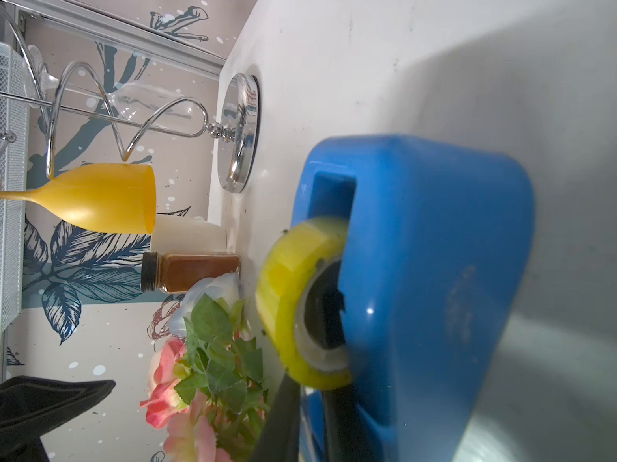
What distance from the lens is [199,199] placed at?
2.214ft

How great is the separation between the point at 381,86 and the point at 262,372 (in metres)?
0.238

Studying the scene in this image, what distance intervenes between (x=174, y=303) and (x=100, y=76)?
0.500 m

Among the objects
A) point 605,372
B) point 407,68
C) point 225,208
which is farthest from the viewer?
point 225,208

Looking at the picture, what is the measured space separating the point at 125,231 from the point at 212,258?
10.9cm

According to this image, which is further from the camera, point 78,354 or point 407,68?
point 78,354

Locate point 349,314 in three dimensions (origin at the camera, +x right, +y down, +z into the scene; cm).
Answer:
(1.1, 2.0, 6.9)

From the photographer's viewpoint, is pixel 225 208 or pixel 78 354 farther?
pixel 78 354

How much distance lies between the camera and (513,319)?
77 millimetres

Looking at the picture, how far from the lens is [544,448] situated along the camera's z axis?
7.0 centimetres

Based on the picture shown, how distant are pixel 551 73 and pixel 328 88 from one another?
126mm

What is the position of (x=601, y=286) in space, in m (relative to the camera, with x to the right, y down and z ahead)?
(0.069, 0.012, 0.061)

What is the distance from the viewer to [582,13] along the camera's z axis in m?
0.065

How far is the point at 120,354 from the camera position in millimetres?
652

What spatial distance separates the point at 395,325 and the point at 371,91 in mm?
116

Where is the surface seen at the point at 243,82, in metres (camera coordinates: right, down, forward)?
(-0.078, -0.167, 0.317)

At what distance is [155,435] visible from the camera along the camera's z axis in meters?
0.719

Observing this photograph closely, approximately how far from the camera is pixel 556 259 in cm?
6.8

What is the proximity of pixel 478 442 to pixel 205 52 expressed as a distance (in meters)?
0.723

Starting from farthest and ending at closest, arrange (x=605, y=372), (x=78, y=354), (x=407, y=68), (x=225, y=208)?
(x=78, y=354) > (x=225, y=208) > (x=407, y=68) > (x=605, y=372)

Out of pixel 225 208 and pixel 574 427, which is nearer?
pixel 574 427

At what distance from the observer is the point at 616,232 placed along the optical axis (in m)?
0.059

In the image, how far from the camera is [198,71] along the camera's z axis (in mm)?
615
